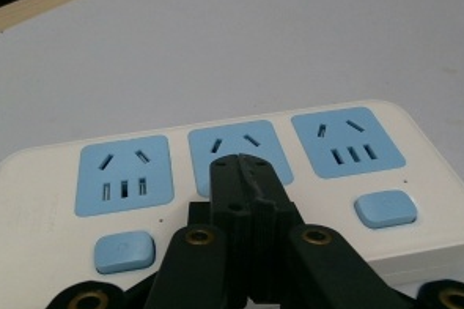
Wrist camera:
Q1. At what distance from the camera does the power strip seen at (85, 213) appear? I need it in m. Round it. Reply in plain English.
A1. The z-distance from the camera to the power strip seen at (85, 213) is 0.12 m.

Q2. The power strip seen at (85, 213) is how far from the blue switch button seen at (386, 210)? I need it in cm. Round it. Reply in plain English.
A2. The power strip seen at (85, 213) lies at a distance from the blue switch button seen at (386, 210) of about 10 cm.

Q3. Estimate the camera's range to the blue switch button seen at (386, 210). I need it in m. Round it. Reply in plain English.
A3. The depth of the blue switch button seen at (386, 210) is 0.11 m.

